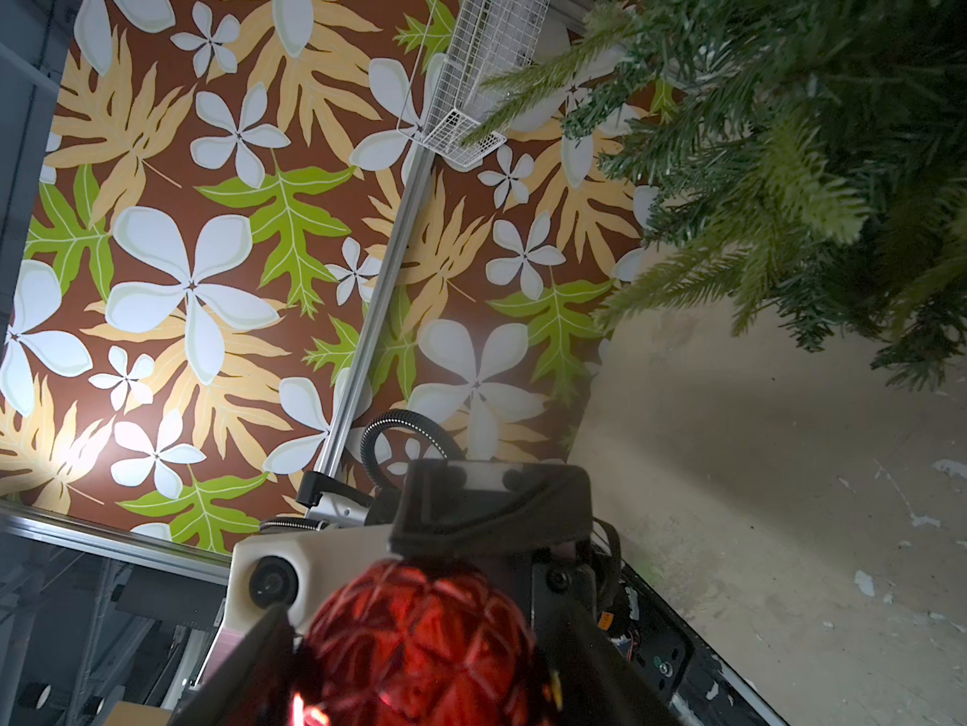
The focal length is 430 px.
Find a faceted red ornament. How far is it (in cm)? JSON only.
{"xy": [421, 677], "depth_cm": 7.1}
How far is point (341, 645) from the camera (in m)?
0.079
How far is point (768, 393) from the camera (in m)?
0.452
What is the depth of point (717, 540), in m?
0.459
